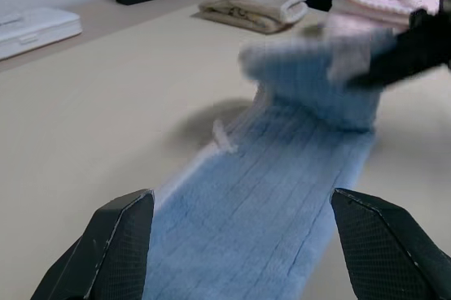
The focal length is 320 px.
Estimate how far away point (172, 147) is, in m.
0.265
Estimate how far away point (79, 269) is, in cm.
6.1
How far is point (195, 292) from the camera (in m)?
0.155
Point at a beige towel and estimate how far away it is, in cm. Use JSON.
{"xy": [259, 11], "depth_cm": 52.0}
